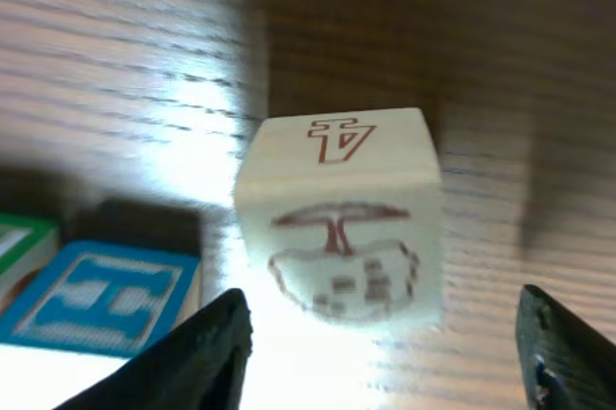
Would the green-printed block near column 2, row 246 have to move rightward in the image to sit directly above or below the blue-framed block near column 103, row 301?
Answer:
yes
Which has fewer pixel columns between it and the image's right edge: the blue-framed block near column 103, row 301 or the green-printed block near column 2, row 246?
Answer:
the blue-framed block
